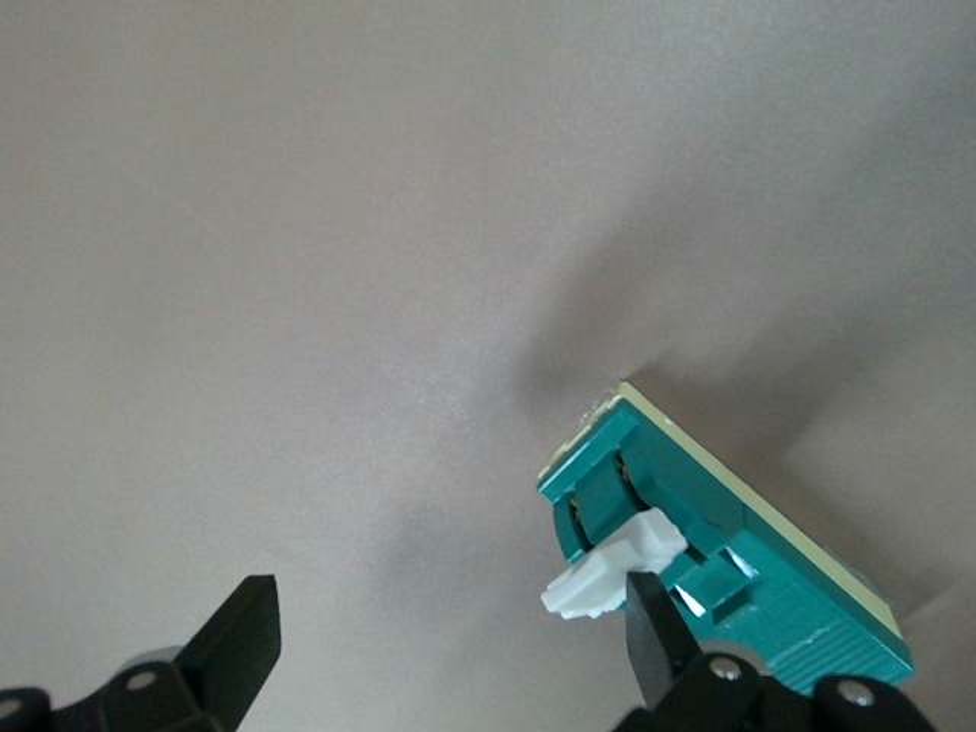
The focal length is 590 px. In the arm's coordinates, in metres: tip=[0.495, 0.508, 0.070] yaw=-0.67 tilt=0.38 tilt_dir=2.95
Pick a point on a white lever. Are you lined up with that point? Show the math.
White lever: at (609, 577)
Going straight down, the gripper lands at: (524, 471)
Gap right in the image ~ 0.040 m
Gap up in the image ~ -0.003 m
Image right, in the arm's axes = (cos(yaw), sin(yaw)) = (cos(-0.67), sin(-0.67)) = (0.784, -0.621)
Image up, in the arm's axes = (-sin(yaw), cos(yaw)) = (0.621, 0.784)
Move = gap right * image right + gap up * image up = 0.040 * (0.784, -0.621) + (-0.003) * (0.621, 0.784) = (0.029, -0.027) m
Goal = tip + move = (0.495, 0.508) + (0.029, -0.027) = (0.524, 0.481) m
Length of the move = sqrt(0.029**2 + (-0.027)**2) = 0.040 m
Lined up (within 0.02 m)? 0.040 >= 0.02, so no
